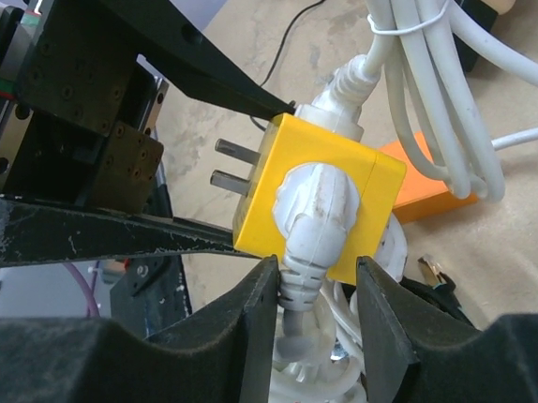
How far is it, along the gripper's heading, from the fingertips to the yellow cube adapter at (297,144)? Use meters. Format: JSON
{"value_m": 0.040}
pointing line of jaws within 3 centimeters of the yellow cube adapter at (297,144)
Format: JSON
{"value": true}
